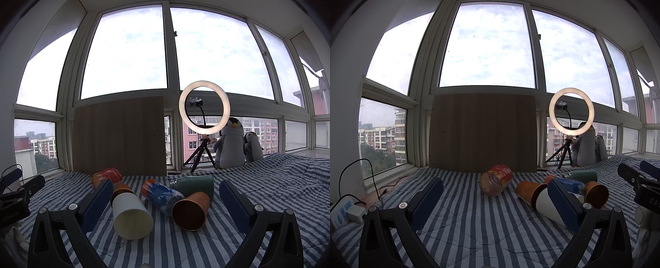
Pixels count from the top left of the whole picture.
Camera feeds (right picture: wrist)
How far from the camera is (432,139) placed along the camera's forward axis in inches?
23.42

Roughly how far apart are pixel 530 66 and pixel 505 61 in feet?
0.528

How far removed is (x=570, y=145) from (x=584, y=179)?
0.428 m

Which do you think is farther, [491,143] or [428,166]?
[428,166]

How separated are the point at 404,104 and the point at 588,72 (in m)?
1.316

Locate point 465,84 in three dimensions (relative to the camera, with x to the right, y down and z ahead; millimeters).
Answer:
(-172, -324, 671)

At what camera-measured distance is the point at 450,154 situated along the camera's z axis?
59.5 cm

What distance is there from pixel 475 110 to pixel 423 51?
56.3 cm

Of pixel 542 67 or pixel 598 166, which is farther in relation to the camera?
pixel 542 67

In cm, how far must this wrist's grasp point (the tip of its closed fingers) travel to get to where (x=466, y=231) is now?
16.8

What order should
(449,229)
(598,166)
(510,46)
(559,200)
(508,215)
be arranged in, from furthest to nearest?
(510,46), (598,166), (508,215), (449,229), (559,200)

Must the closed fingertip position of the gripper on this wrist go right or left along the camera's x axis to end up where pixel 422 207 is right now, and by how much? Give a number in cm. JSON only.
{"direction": "left", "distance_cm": 5.0}

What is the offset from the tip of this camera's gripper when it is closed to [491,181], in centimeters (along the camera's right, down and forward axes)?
(-1.3, 8.5, 23.0)

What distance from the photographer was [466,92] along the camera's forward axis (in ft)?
2.136

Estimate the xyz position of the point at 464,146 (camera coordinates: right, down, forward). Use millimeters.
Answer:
(-153, 29, 601)

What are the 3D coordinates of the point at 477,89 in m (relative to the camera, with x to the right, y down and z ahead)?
(-0.099, -0.279, 0.654)

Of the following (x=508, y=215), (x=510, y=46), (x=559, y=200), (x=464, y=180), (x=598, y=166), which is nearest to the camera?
(x=559, y=200)

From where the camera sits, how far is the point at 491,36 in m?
0.652

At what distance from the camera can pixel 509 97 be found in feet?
2.072

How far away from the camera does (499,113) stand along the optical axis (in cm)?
62.2

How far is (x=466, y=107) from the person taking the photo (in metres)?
0.615

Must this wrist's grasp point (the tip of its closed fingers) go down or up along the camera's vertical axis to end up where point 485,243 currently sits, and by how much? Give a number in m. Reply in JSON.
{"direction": "down", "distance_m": 0.146}

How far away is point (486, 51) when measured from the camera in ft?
2.168

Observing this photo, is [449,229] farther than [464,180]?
No

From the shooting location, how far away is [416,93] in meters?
0.595

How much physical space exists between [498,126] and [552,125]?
0.358 m

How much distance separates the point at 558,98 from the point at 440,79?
688mm
